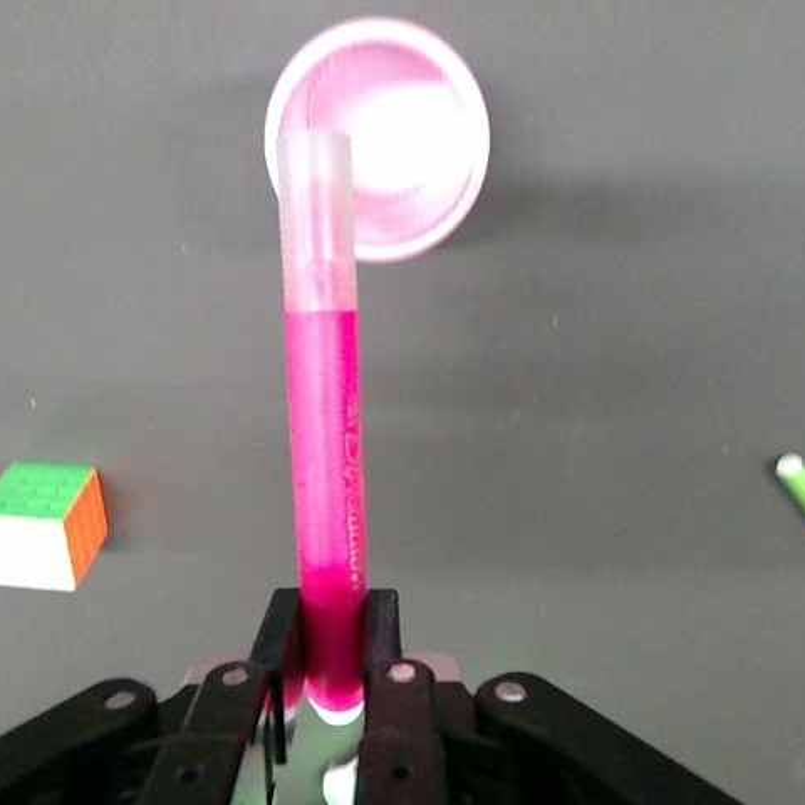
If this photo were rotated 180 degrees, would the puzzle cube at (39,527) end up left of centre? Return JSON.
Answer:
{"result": "no"}
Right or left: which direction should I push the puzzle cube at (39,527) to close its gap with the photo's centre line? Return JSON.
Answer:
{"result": "right"}
